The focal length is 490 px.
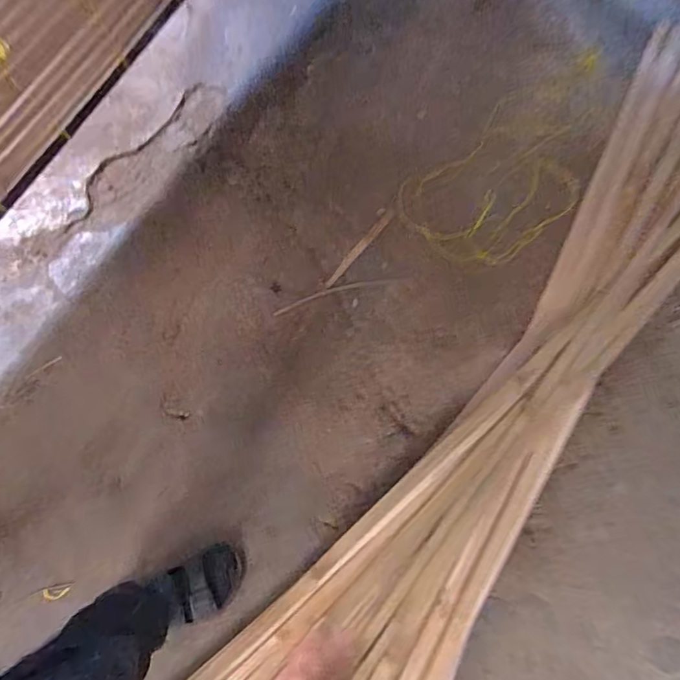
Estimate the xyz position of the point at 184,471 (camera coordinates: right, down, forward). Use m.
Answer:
(-0.287, 0.242, 0.906)

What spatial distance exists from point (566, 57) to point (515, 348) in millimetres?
720

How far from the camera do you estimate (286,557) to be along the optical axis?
2.734ft

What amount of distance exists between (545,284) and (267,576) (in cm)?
73.3

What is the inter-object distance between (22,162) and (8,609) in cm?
77.2

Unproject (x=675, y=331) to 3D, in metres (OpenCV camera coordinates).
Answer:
(0.636, -0.015, 0.928)

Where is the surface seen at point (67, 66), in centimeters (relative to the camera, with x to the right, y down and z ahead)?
(-47.8, -47.9, 85.9)

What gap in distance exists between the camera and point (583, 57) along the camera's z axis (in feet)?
3.668

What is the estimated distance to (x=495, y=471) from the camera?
0.806 m

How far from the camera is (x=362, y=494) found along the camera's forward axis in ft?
2.824

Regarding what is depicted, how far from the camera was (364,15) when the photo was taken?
1.191 metres

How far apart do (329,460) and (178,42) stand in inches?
41.07

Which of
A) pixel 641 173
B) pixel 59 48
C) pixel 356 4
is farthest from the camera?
pixel 356 4

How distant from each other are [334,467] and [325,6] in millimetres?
1090

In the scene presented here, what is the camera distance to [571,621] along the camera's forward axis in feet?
2.642

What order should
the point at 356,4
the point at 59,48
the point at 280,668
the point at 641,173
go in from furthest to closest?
1. the point at 356,4
2. the point at 641,173
3. the point at 59,48
4. the point at 280,668

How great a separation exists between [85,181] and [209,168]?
0.264m

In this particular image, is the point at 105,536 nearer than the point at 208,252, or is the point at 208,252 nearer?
the point at 105,536

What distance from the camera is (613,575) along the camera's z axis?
0.811m

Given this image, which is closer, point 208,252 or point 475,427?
point 475,427

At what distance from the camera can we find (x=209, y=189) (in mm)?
1080

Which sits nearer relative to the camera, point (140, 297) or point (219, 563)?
point (219, 563)

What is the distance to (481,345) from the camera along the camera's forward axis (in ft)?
3.032
